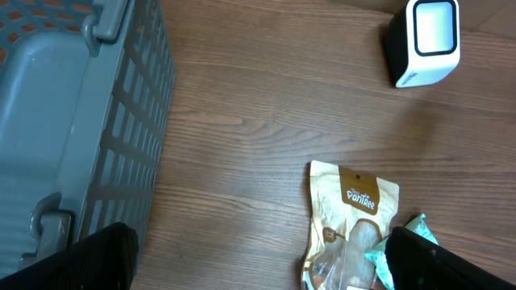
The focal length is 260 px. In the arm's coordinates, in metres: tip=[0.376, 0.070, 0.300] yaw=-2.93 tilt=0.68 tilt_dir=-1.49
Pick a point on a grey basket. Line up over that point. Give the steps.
Grey basket: at (86, 83)
Where the gripper would land: (237, 212)
Error right in the picture ≈ -0.100 m
Error up in the picture ≈ 0.084 m
Picture right, in the arm's axes = (cos(yaw), sin(yaw)) = (cos(-2.93), sin(-2.93)) = (-0.978, -0.210)
Picture up, in the arm's axes = (-sin(yaw), cos(yaw)) = (0.210, -0.978)
Move = error right × picture right + error up × picture up = -0.100 × (-0.978, -0.210) + 0.084 × (0.210, -0.978) = (0.115, -0.061) m
New position = tip + move = (0.376, 0.070) + (0.115, -0.061) = (0.491, 0.009) m
Distance to move = √(0.115² + (-0.061)²) = 0.130 m
Lined up before the move (within 0.02 m)? 0.130 ≥ 0.02, so no
